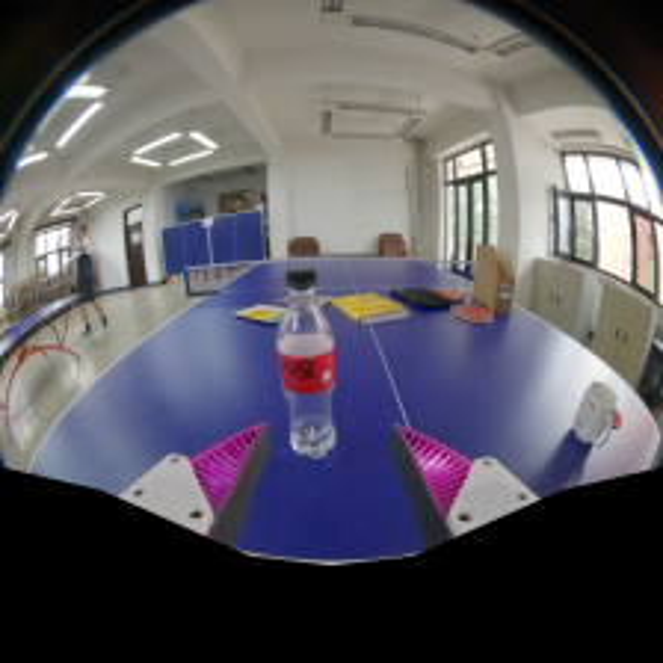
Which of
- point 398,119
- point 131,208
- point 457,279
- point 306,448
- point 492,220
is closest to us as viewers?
point 306,448

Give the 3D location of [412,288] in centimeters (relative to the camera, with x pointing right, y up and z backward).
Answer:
(38.2, 19.8, -117.2)

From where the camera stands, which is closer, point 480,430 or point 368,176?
point 480,430

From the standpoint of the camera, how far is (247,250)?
19.732ft

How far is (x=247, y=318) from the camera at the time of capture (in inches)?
34.43

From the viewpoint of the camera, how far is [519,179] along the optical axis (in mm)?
2103

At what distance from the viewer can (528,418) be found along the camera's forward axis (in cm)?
33.9

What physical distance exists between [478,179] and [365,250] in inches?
132.13

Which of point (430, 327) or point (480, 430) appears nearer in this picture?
point (480, 430)

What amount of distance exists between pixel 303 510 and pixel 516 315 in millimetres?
1042

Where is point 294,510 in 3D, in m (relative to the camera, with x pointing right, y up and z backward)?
(-0.043, -0.208, -0.244)

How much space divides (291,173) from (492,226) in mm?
4725

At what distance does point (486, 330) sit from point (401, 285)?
0.643m

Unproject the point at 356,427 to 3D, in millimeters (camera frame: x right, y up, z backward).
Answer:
(38, -151, -382)

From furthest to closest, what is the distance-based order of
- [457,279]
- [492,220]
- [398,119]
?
[398,119] → [492,220] → [457,279]

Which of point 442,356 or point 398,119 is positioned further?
point 398,119

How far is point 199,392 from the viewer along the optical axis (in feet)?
1.538

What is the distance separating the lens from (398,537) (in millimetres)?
202

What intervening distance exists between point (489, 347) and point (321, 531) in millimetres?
621

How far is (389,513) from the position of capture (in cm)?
23.5

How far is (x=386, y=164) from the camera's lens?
5.443 m

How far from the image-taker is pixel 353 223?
6027mm

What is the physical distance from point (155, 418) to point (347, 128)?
6.394 metres
